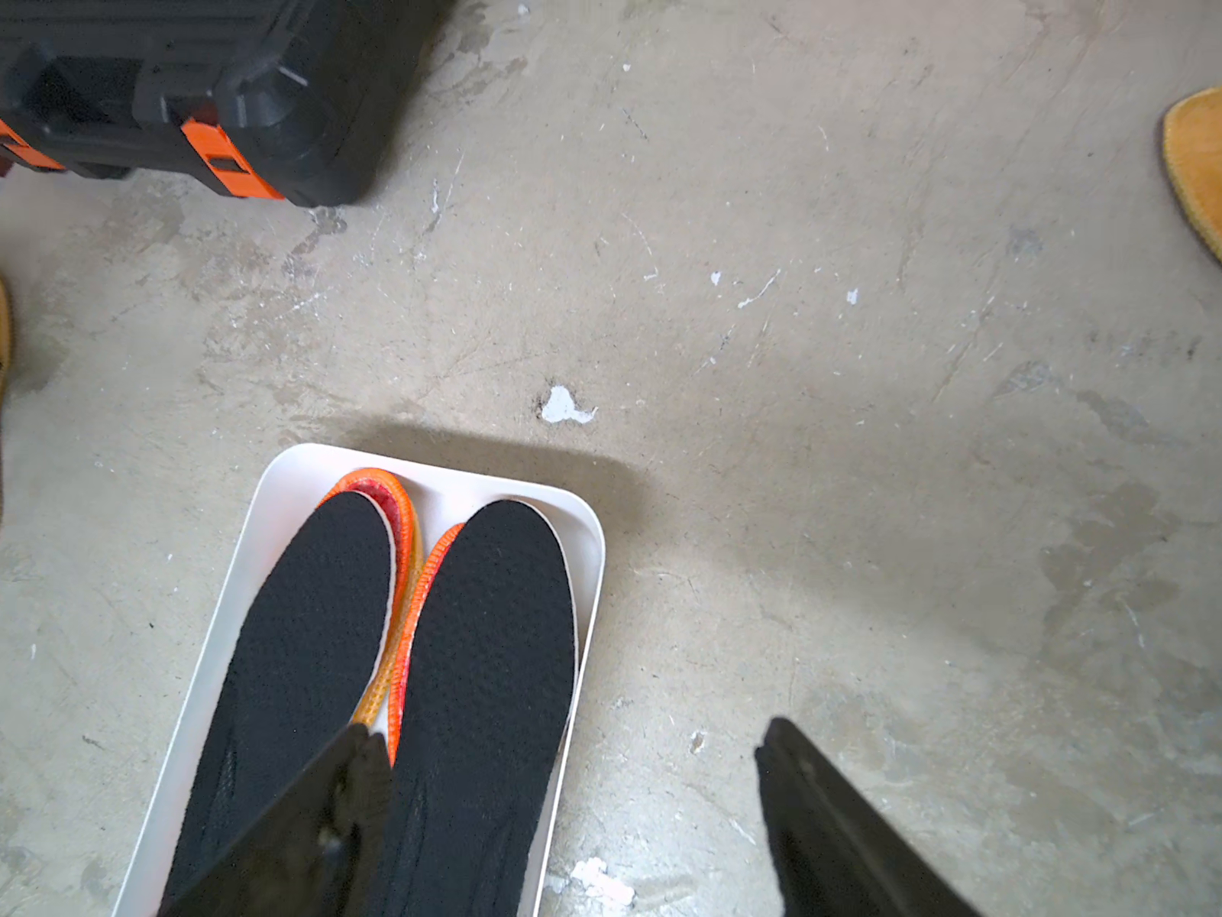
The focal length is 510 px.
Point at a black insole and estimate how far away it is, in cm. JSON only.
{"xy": [493, 660], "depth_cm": 22.6}
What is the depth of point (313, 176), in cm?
30.9
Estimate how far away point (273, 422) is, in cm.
32.6
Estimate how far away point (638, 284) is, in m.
0.300
